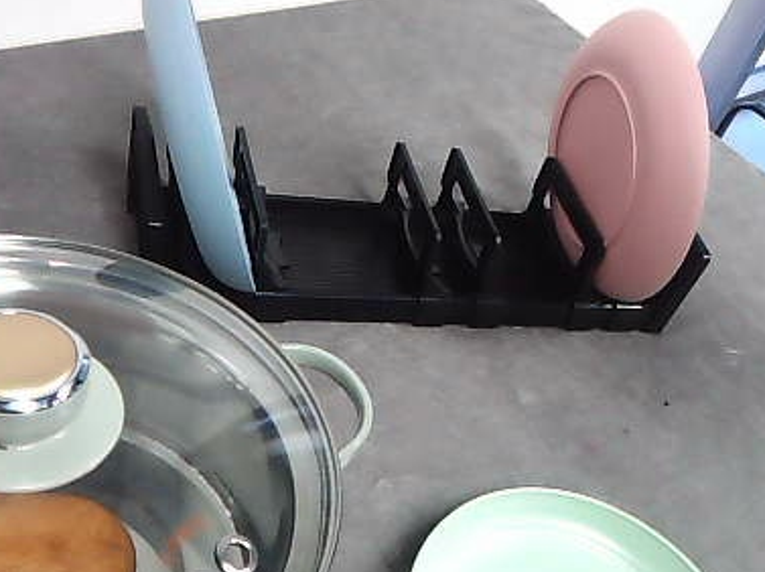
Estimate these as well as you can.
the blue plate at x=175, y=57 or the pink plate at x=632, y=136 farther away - the pink plate
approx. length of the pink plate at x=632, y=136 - 18 cm
